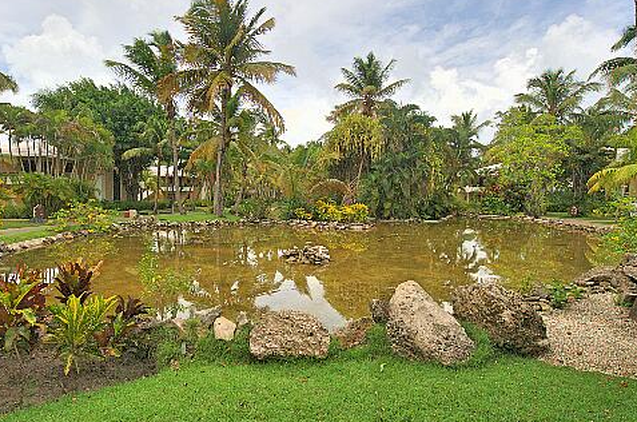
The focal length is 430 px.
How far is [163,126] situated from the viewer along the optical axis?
24854mm

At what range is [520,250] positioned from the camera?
43.7 ft

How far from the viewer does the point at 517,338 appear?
14.7ft

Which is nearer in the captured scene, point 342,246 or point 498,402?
point 498,402

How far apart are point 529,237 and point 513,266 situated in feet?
21.9

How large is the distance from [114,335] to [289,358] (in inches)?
65.9

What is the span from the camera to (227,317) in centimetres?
629

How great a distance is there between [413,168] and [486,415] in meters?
19.0

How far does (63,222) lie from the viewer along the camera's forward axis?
14.0 m

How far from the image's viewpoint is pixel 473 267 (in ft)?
34.3

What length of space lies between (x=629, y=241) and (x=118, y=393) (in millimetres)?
8004

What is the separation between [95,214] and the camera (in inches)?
586

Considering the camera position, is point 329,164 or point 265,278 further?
point 329,164

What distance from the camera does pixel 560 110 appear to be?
86.7 feet

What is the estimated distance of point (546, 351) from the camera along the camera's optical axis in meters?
4.57

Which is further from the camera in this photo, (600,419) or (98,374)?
(98,374)

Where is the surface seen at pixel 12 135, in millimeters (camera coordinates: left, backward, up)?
(16771, -21957, 4135)

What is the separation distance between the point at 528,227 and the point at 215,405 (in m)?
19.7

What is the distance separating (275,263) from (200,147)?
10.4 meters

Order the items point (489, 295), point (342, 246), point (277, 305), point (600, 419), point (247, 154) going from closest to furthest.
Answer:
point (600, 419) < point (489, 295) < point (277, 305) < point (342, 246) < point (247, 154)

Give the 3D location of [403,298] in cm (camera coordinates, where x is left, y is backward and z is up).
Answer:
(-91, -473, -95)

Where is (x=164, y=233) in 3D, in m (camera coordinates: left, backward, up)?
(5.80, -15.62, -0.82)

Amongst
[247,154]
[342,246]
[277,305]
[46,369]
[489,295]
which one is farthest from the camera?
[247,154]
